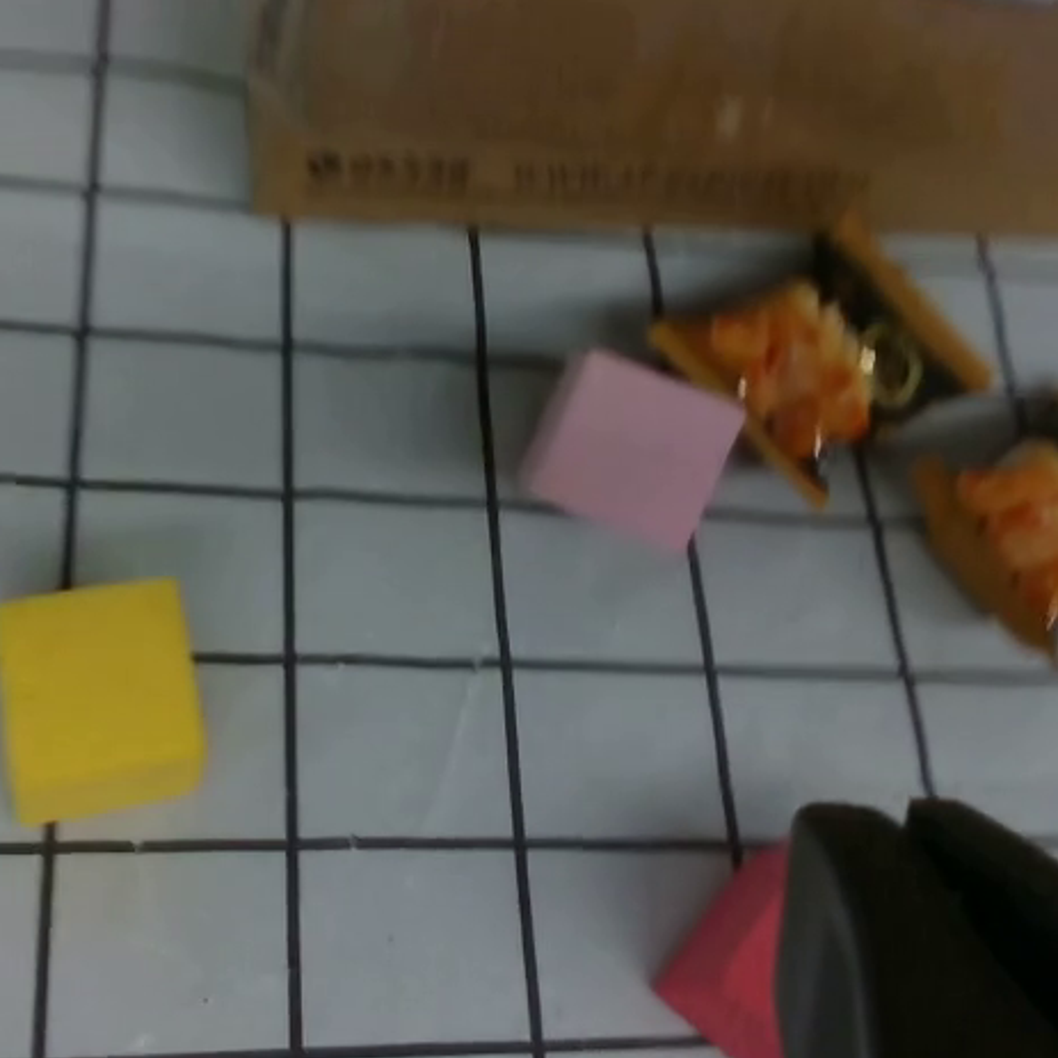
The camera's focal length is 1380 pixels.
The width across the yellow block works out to 4 cm.
